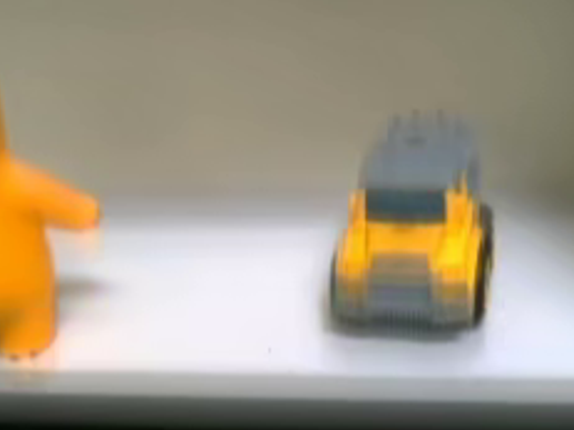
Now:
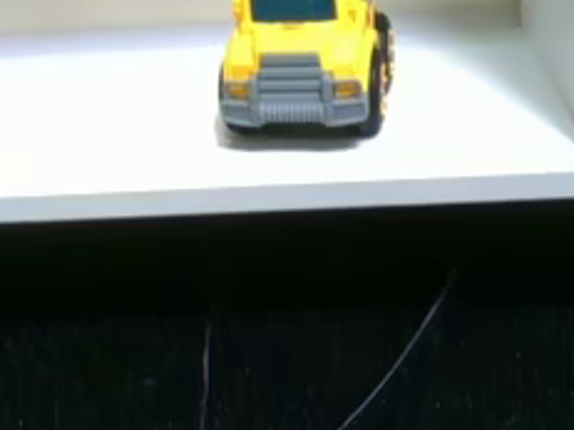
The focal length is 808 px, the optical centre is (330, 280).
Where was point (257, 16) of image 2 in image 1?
[371, 216]
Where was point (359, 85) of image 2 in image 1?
[465, 286]
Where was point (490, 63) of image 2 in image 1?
out of view
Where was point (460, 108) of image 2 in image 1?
[561, 301]
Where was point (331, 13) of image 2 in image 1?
[441, 218]
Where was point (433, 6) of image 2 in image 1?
[531, 186]
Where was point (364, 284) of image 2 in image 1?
out of view
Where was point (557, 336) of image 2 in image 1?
out of view
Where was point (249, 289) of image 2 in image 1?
out of view
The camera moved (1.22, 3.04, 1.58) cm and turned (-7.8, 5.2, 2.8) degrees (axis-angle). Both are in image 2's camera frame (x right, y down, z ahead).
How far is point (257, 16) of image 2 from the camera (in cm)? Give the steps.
In image 1: (371, 216)
Lens distortion: small
Without the rotation = (371, 216) rotated by (7.8, -5.2, -2.8) degrees = (292, 103)
Parallax in y = 103 − 16 = 87 px
Pixels from centre = 103 − 280 = -177 px
Depth = (focal length × move down − pixels from centre × move ahead) / parallax = (808 × 3.04 − (-177) × 1.58) / 87 = (2456.32 − (-279.66)) / 87 = 2735.98 / 87 = 31.4 cm
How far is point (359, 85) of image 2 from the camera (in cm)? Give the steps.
In image 1: (465, 286)
Lens distortion: small
Without the rotation = (465, 286) rotated by (7.8, -5.2, -2.8) degrees = (389, 171)
Parallax in y = 171 − 85 = 86 px
Pixels from centre = 171 − 280 = -109 px
Depth = (focal length × move down − pixels from centre × move ahead) / parallax = (808 × 3.04 − (-109) × 1.58) / 86 = (2456.32 − (-172.22)) / 86 = 2628.54 / 86 = 30.6 cm
